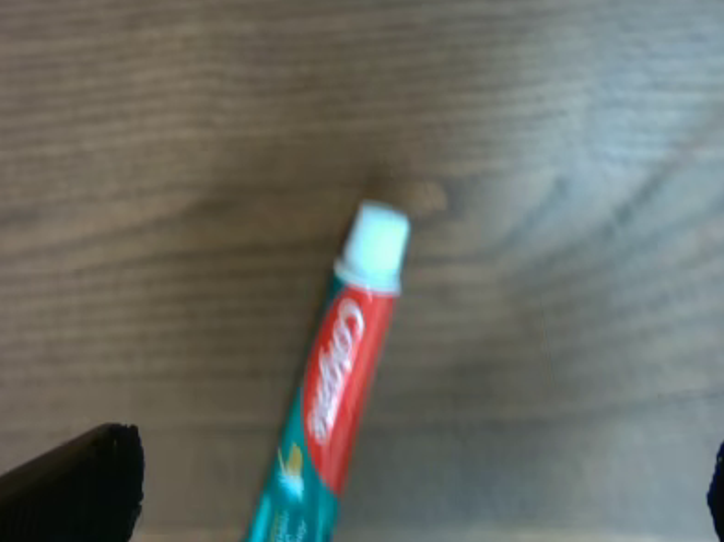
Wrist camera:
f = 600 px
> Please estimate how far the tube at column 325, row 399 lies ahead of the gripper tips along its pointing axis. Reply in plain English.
Counting only the direction the gripper points, the tube at column 325, row 399 is ahead of the jaw tips by 3.2 inches.
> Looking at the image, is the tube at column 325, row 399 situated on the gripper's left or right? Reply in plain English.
The lateral correction needed for the tube at column 325, row 399 is to the left.
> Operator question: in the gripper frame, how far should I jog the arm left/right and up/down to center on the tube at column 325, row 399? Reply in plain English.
To center the tube at column 325, row 399 on the tool axis, the gripper moves 1.2 inches left and 2.2 inches down.
